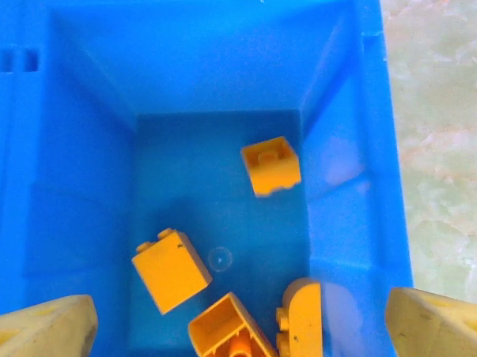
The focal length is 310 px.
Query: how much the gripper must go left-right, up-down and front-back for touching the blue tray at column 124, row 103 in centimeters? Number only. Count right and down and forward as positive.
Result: (-7.5, -3.7, +14.0)
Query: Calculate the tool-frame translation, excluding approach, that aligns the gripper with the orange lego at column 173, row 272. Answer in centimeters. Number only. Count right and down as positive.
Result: (-3.8, +5.2)
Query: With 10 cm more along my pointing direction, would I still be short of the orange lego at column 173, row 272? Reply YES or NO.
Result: NO
